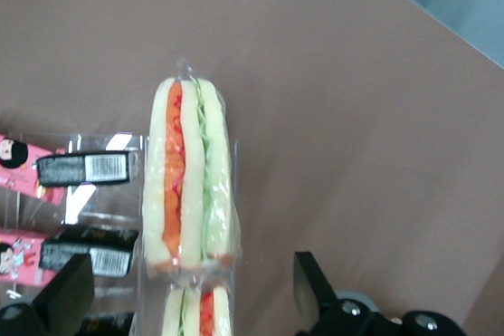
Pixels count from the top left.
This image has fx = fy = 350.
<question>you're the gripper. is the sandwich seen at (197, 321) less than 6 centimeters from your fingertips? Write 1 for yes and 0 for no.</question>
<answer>0</answer>
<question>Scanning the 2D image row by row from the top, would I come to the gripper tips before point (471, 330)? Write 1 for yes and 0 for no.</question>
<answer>1</answer>
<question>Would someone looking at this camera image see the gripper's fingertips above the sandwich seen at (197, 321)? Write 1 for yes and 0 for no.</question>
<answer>1</answer>
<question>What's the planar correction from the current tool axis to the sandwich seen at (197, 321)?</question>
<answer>left by 0.6 centimeters, down by 9.9 centimeters</answer>
